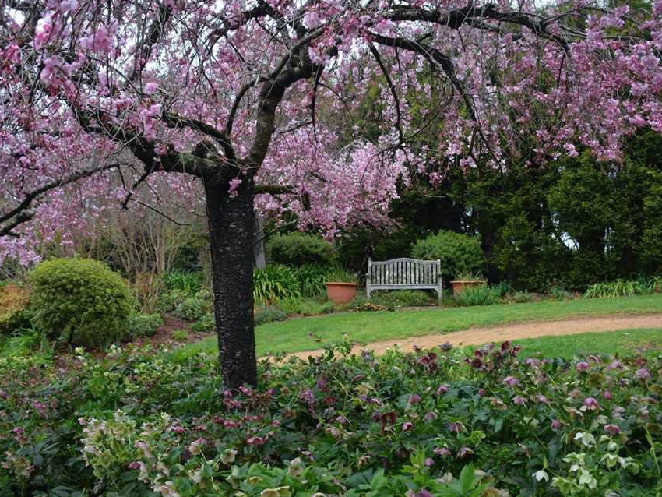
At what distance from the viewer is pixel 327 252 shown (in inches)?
540

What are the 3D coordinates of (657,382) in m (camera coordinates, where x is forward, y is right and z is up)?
(2.59, 1.41, -0.58)

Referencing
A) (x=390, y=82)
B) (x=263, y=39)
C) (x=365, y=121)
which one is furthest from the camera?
(x=365, y=121)

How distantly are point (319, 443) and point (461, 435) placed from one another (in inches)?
23.9

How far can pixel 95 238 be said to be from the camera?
11.2 meters

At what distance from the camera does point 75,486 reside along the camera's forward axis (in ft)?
8.49

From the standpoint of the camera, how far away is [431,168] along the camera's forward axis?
11.8 m

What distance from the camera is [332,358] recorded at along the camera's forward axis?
3743mm

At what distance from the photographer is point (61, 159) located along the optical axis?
3.79 metres

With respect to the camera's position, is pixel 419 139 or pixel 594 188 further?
pixel 594 188

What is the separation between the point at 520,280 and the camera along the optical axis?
11.9 metres

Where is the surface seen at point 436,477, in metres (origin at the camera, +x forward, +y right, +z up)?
(2.01, 0.35, -0.77)

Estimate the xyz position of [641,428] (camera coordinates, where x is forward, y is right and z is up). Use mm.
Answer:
(2160, 1119, -647)

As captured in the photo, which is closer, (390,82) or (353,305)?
(390,82)

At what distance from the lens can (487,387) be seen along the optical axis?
2.79 m

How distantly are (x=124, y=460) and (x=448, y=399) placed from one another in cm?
136

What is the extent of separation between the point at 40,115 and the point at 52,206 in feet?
11.8

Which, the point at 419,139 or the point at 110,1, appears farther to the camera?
the point at 419,139

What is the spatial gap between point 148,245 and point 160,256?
427 millimetres

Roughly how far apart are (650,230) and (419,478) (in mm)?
10169

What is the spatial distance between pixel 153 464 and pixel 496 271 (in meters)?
12.0

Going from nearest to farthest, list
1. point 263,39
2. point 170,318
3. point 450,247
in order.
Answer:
point 263,39
point 170,318
point 450,247

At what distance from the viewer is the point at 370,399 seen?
2.58 metres
